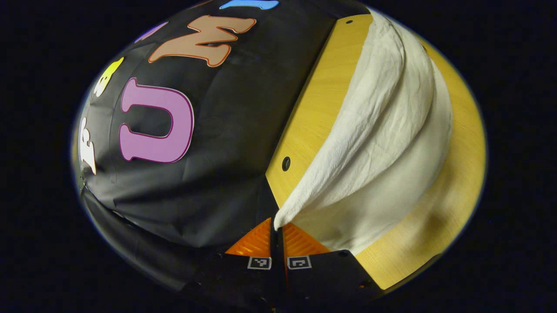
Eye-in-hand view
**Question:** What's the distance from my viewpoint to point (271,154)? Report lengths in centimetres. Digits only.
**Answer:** 61.6

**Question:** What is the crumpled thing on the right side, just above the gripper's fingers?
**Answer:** It is a piece of white cloth with folds in it.

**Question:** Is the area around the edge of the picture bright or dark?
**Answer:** Dark, nearly black

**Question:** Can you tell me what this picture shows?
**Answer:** A fisheye view shows a gripper with orange fingers reaching toward a crumpled white cloth on a light wooden surface, next to a black covering decorated with colourful letters.

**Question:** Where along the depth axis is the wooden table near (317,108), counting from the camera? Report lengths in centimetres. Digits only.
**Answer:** 41.5

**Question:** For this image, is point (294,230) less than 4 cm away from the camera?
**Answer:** No

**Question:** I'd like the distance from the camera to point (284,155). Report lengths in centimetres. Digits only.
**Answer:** 54.7

